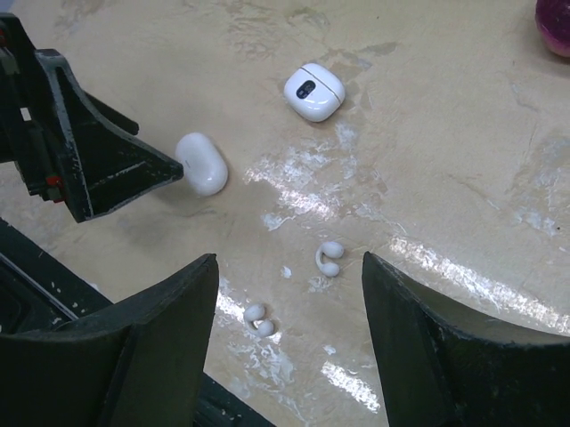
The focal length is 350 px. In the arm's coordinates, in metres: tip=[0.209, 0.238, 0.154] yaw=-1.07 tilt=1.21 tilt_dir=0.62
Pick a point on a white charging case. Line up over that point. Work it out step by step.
White charging case: at (313, 91)
Where the gripper would land: (344, 294)
Gap right in the picture ~ -0.013 m
Gap up in the picture ~ 0.170 m
Picture right, in the arm's axes = (cos(yaw), sin(yaw)) = (cos(-1.07), sin(-1.07)) = (0.480, -0.877)
Picture up, in the arm's axes = (-sin(yaw), cos(yaw)) = (0.877, 0.480)
Move = gap right * picture right + gap up * picture up = -0.013 * (0.480, -0.877) + 0.170 * (0.877, 0.480) = (0.143, 0.093) m
New position = tip + move = (0.209, 0.238) + (0.143, 0.093) = (0.352, 0.331) m
Length of the move = sqrt(0.143**2 + 0.093**2) = 0.171 m
Lined up before the move (within 0.02 m)? 0.171 >= 0.02, so no
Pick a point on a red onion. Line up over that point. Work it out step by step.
Red onion: at (547, 18)
Where the gripper would land: (344, 294)
Gap right in the picture ~ 0.163 m
Gap up in the picture ~ 0.187 m
Picture right, in the arm's axes = (cos(yaw), sin(yaw)) = (cos(-1.07), sin(-1.07)) = (0.480, -0.877)
Picture up, in the arm's axes = (-sin(yaw), cos(yaw)) = (0.877, 0.480)
Move = gap right * picture right + gap up * picture up = 0.163 * (0.480, -0.877) + 0.187 * (0.877, 0.480) = (0.242, -0.053) m
New position = tip + move = (0.209, 0.238) + (0.242, -0.053) = (0.451, 0.185) m
Length of the move = sqrt(0.242**2 + (-0.053)**2) = 0.248 m
Lined up before the move (within 0.02 m)? 0.248 >= 0.02, so no
